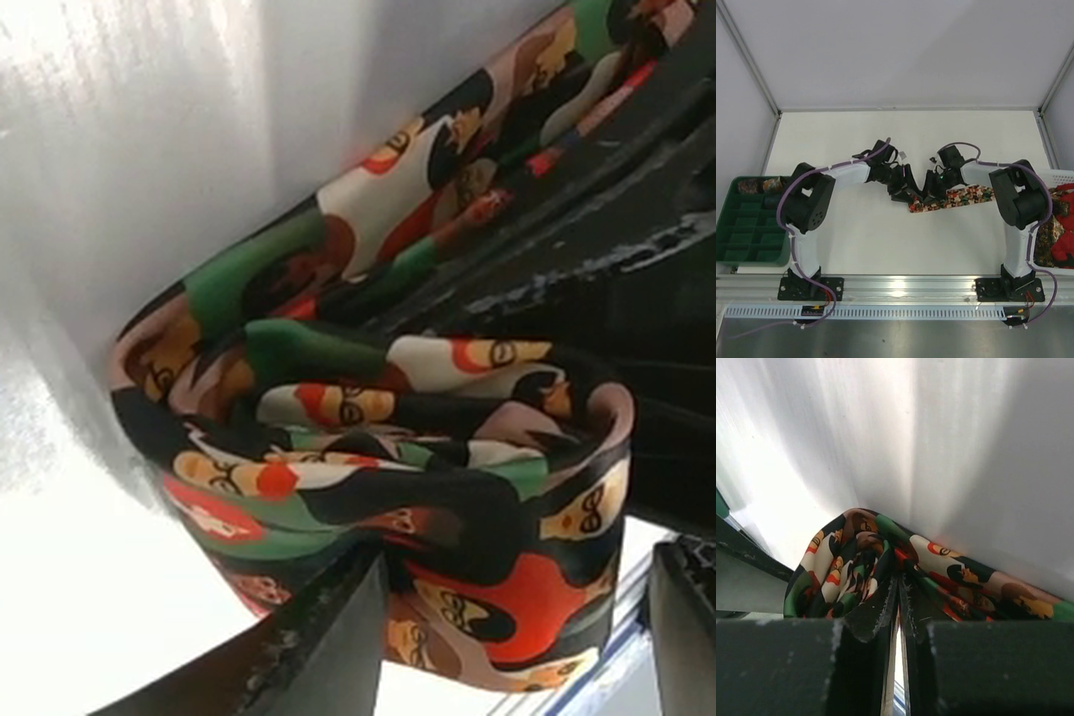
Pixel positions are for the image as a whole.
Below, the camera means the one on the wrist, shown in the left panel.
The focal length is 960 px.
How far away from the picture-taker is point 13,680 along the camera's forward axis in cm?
16.6

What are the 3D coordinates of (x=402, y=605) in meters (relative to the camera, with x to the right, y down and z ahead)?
(0.006, 0.038, 0.145)

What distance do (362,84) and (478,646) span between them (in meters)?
0.088

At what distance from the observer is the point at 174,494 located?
143 millimetres

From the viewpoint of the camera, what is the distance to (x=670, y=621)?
0.390 ft

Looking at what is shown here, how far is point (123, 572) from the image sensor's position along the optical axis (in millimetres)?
172

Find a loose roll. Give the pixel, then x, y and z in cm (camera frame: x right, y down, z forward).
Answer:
(375, 460), at (0.2, 1.4, 13.0)

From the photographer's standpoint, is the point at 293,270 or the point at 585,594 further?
the point at 293,270

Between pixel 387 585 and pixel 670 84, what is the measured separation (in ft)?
0.276

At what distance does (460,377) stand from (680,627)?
0.047m

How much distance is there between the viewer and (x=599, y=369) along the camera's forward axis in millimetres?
130

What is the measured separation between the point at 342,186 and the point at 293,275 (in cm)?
1.6

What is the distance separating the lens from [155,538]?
17.3 cm

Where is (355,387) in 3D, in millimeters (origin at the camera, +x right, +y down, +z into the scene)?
(0, 5, 145)

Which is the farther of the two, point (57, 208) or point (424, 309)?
point (424, 309)

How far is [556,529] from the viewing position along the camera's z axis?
0.123 metres

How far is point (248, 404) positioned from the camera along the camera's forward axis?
148mm

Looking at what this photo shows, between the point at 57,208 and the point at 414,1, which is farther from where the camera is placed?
the point at 414,1
